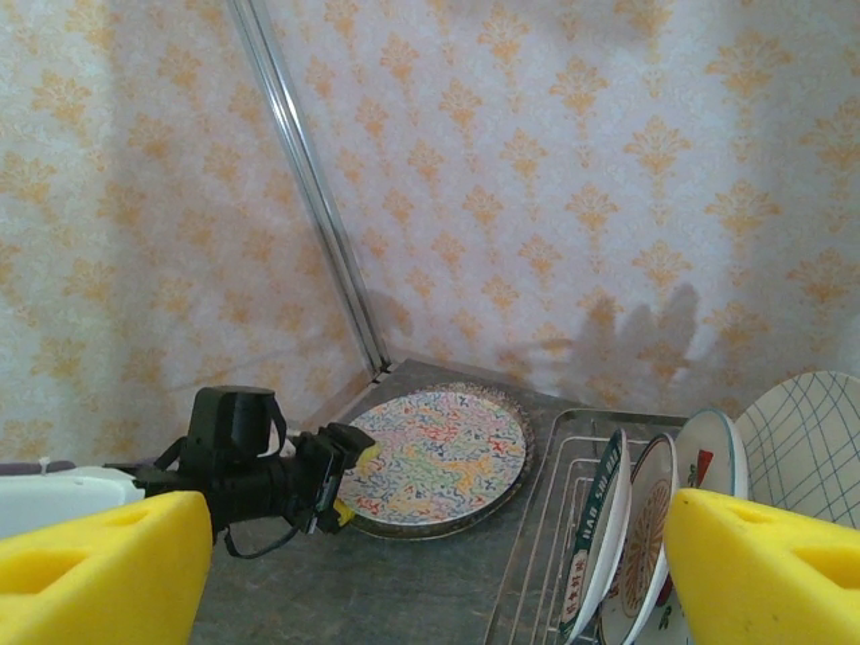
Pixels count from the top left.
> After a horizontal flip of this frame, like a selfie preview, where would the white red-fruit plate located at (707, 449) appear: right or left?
left
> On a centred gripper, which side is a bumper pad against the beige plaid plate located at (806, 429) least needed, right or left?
left
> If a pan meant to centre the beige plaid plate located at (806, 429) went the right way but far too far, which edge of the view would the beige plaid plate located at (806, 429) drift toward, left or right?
left
